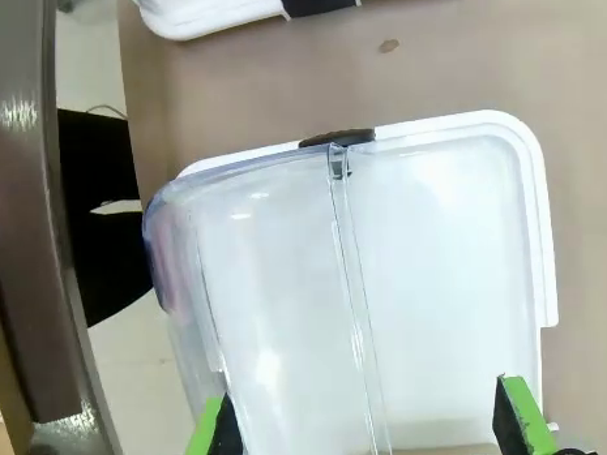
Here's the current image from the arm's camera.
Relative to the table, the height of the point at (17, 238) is 0.197 m.
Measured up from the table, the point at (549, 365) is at 0.000 m.
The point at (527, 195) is 0.025 m above the table.
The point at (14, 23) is 0.203 m above the table.
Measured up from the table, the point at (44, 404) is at 0.191 m.
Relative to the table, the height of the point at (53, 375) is 0.193 m.
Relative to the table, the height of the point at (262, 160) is 0.028 m.
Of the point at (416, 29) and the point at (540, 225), the point at (416, 29) is lower.
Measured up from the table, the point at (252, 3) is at 0.023 m.
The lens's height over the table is 0.386 m.
